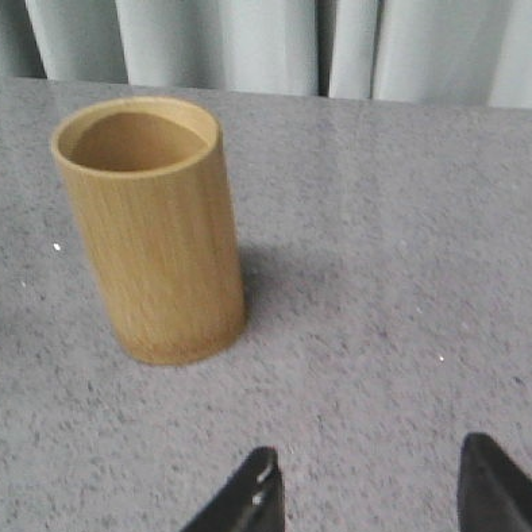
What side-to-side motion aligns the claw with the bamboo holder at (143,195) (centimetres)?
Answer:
About 10.3 centimeters left, I think.
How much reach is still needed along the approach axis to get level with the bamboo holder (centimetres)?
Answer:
About 19.6 centimeters.
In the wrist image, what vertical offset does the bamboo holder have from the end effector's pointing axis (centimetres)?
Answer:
Offset is 1.4 centimeters up.
